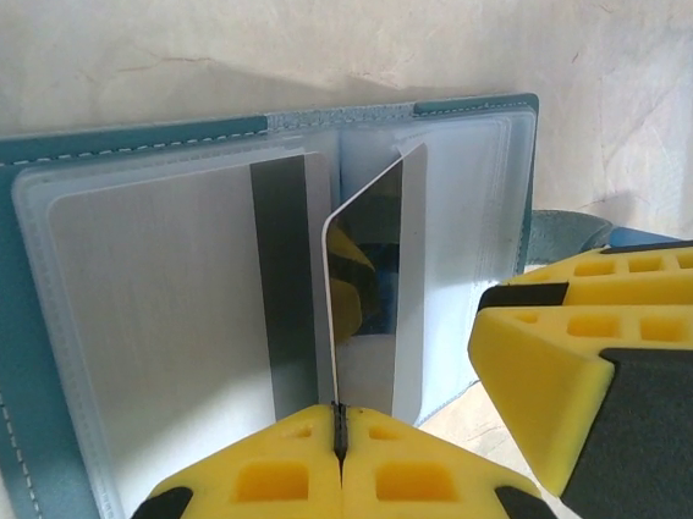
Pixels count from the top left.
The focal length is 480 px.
(1) Tell me if the surface at (614, 335) is nearer to the camera than 2 inches. Format: JSON
Solution: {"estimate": false}
(2) how much further is the surface at (433, 62) than the surface at (60, 360) from the cam
Give it in inches. Format: JSON
Solution: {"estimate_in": 1.7}
(3) From this vantage point, how far off is the surface at (495, 270) in inches? Format: JSON
Solution: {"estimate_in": 6.5}
(4) the surface at (532, 302) vs the surface at (571, 81), which is further away
Format: JSON
Solution: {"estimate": "surface at (571, 81)"}
